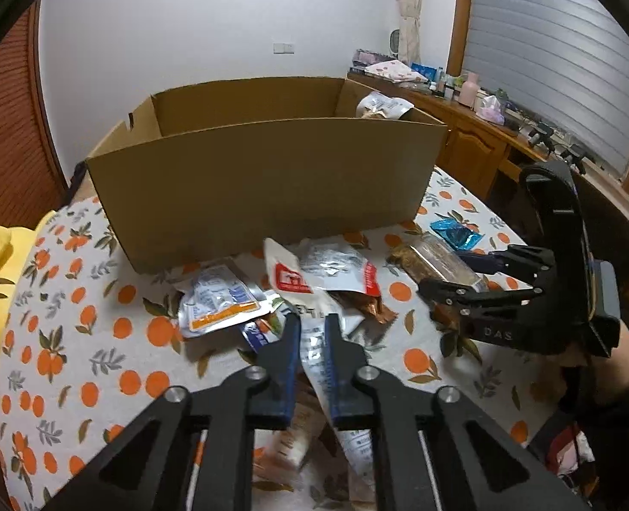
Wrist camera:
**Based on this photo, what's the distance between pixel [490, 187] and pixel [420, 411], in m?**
1.394

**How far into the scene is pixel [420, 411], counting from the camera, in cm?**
6.3

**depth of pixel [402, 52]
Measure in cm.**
148.4

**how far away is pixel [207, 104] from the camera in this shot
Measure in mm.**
307

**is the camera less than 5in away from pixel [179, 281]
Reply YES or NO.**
NO

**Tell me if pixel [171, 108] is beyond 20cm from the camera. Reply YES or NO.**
YES

